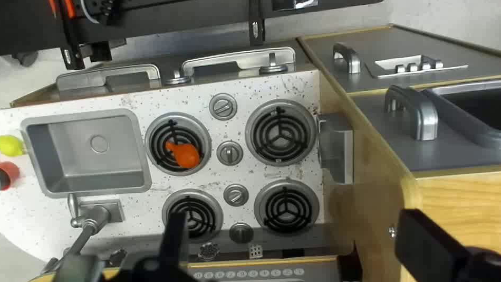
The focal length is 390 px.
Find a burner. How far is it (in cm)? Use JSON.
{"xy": [281, 123], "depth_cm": 71.7}
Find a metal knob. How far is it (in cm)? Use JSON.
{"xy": [237, 195], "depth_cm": 79.5}
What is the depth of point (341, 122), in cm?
45.8
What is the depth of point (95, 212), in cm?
81.6
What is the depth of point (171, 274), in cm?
10.9
